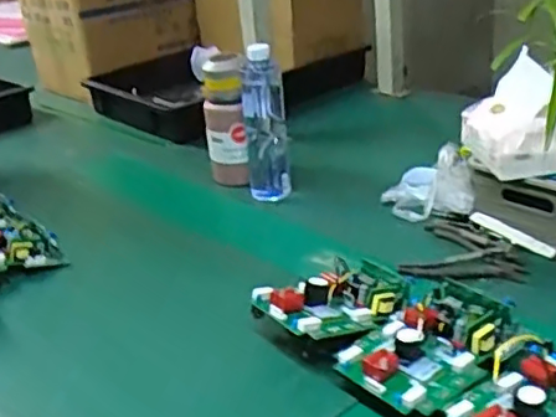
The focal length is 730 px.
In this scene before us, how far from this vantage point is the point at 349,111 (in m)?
1.494

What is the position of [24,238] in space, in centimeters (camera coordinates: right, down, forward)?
(-34.7, 4.2, 99.4)

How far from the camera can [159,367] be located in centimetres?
81.7

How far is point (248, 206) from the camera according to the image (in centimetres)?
115.5

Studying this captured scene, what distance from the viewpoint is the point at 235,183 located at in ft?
3.955

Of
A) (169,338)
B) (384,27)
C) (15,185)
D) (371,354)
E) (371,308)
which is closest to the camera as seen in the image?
(371,354)

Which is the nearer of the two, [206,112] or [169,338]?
[169,338]

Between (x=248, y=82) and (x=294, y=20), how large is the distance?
51.6 cm

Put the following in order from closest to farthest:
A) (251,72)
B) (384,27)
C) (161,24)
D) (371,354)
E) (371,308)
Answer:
(371,354) → (371,308) → (251,72) → (384,27) → (161,24)

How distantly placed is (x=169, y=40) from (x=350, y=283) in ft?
4.012

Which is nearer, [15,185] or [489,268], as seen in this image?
[489,268]

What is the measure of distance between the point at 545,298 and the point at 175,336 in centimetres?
43.0

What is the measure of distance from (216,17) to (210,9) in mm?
38

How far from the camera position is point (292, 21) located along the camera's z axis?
1.558 m

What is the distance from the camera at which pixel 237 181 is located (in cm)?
120.5

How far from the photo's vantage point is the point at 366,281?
0.834m

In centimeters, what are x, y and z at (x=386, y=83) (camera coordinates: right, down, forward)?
(23.4, -26.9, 158.3)

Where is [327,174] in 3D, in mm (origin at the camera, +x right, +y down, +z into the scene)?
(79, -55, 1177)

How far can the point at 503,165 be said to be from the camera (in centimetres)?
90.7

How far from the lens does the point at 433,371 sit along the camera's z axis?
67.5 cm

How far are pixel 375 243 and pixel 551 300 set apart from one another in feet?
0.844

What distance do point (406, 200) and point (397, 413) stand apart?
467mm

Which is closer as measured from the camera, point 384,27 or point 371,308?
point 371,308
